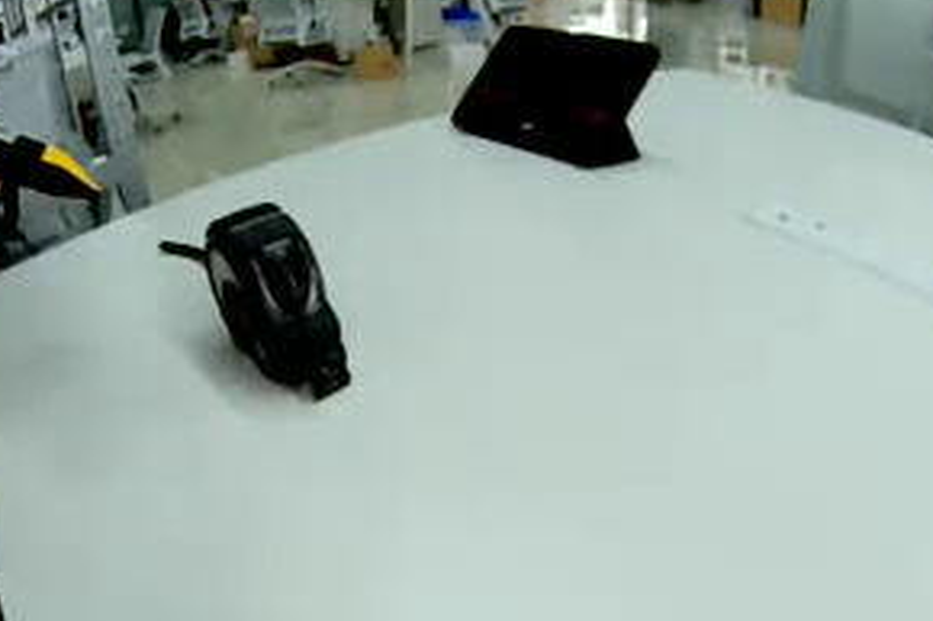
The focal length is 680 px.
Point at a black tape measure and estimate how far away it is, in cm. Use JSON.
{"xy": [262, 265], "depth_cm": 33.5}
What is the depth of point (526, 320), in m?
0.392
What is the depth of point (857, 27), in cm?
92.4
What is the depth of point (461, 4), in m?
4.435
